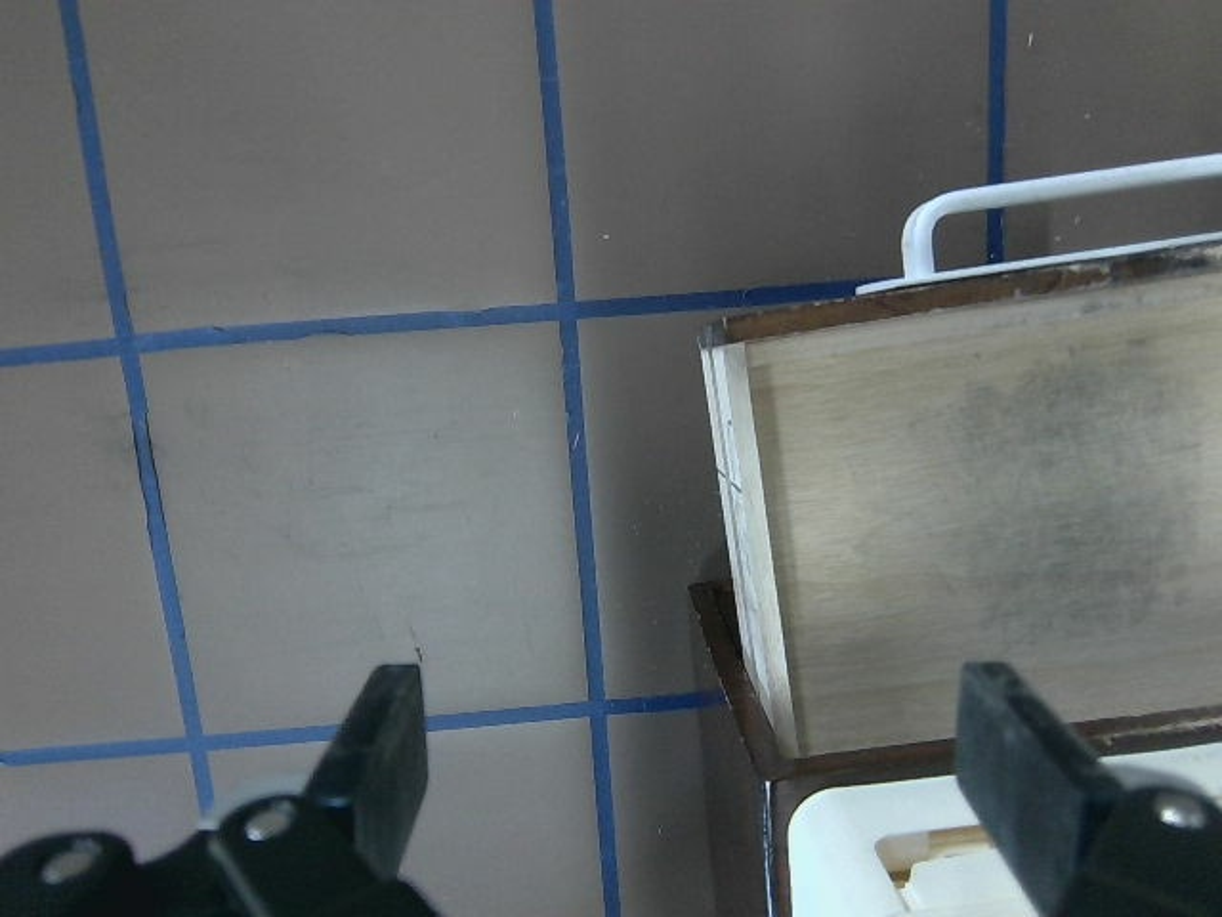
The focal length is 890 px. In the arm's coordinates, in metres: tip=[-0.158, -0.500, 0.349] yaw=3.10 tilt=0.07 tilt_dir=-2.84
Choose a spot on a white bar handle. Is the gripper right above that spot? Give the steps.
White bar handle: at (919, 220)
Where the gripper would land: (619, 413)
Error right in the image: about 0.110 m
Error up in the image: about 0.092 m
Image right, in the arm's axes = (cos(yaw), sin(yaw)) = (cos(3.10), sin(3.10)) = (-0.999, 0.042)
Image up, in the arm's axes = (-sin(yaw), cos(yaw)) = (-0.042, -0.999)
Move = error right * image right + error up * image up = 0.110 * (-0.999, 0.042) + 0.092 * (-0.042, -0.999) = (-0.114, -0.087) m
Target = tip + move = (-0.158, -0.500) + (-0.114, -0.087) = (-0.272, -0.587) m
Length of the move = sqrt((-0.114)^2 + (-0.087)^2) = 0.143 m
Lined up (within 0.02 m)? 0.143 >= 0.02, so no
